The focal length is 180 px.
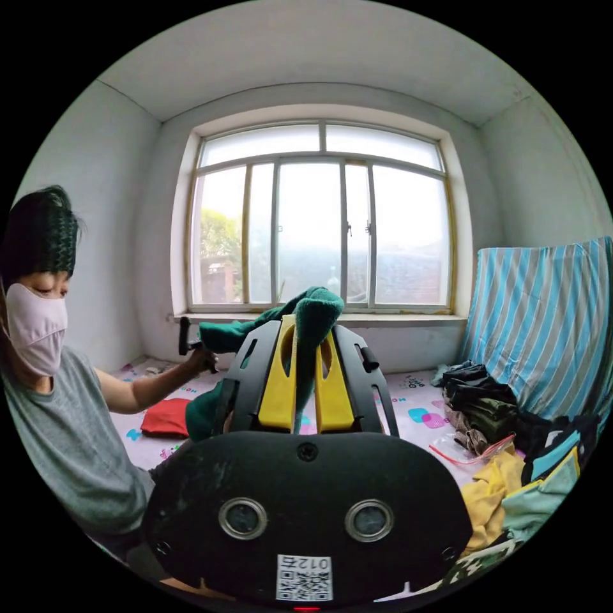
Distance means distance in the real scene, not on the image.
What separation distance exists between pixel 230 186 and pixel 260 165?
0.302 m

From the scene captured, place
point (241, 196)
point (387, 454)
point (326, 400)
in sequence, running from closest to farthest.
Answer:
point (387, 454), point (326, 400), point (241, 196)

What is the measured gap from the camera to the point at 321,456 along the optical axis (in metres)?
0.043

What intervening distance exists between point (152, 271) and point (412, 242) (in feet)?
7.060

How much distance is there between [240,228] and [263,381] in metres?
1.466

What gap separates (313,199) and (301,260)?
1.533 feet

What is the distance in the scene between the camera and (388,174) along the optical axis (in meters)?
1.086

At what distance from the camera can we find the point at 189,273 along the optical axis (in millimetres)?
1344

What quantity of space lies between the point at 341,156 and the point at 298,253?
0.843 m

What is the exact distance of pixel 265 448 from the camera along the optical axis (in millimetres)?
44

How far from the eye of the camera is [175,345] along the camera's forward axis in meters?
1.323

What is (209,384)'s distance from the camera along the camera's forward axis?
3.776 feet

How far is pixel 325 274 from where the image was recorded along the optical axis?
133.3 centimetres

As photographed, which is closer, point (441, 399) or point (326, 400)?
point (326, 400)

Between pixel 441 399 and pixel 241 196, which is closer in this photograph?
pixel 441 399

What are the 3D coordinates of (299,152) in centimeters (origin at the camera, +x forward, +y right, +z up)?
(103.9, -3.5, 119.9)

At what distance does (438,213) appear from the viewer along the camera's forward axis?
1.153 metres

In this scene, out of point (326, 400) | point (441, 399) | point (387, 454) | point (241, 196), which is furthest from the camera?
point (241, 196)

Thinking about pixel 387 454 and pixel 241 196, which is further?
pixel 241 196

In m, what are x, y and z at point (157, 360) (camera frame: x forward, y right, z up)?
(1.353, -1.421, -0.460)

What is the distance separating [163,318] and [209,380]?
0.676m

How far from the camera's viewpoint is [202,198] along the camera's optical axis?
1.213 metres

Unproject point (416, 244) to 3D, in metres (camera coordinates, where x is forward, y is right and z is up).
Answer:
(1.240, 0.907, 0.550)
